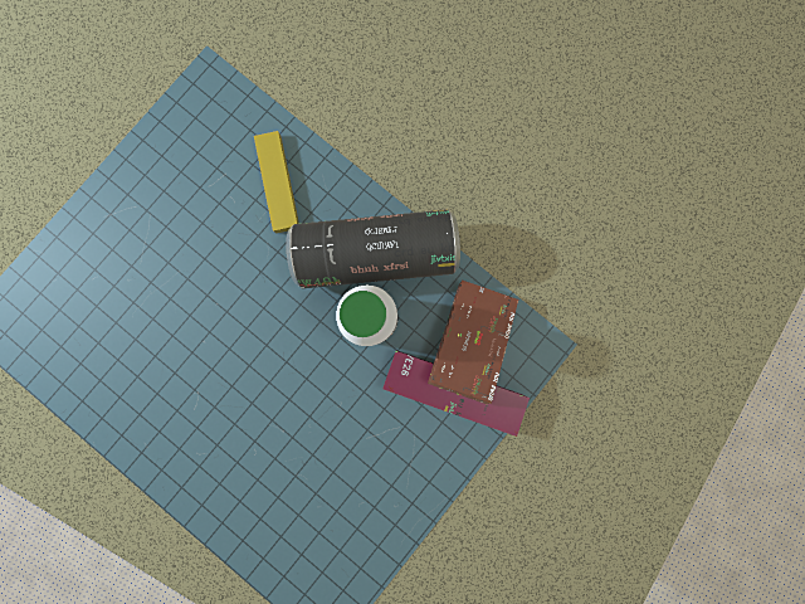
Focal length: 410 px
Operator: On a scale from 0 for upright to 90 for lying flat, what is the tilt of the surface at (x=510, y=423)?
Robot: 90 deg
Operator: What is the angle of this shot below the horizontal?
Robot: 86 deg
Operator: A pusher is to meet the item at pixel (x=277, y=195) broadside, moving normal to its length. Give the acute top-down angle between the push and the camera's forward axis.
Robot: 78 deg
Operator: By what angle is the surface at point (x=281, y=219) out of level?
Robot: 0 deg
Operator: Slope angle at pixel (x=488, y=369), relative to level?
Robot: 14 deg
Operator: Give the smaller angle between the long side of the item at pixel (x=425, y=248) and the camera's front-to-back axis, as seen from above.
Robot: 83 deg
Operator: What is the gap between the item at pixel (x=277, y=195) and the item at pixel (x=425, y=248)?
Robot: 0.9 cm
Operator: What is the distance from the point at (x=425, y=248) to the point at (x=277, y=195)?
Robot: 14.5 cm
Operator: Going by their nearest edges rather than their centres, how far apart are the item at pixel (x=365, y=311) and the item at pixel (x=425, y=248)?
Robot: 0.7 cm
